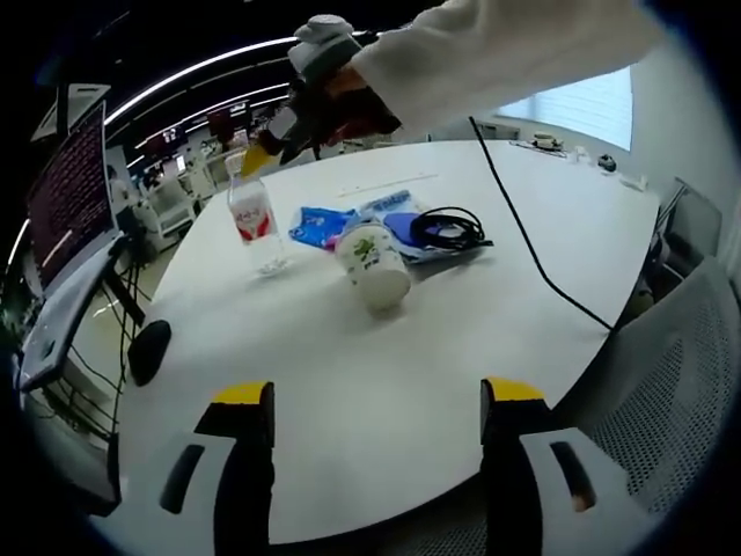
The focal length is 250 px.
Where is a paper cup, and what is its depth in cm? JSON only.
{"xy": [366, 251], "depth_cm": 25.2}
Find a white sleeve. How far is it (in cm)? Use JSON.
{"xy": [433, 68], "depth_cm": 13.5}
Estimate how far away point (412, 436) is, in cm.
15.3
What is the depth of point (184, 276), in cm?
37.1
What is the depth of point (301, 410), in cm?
17.6
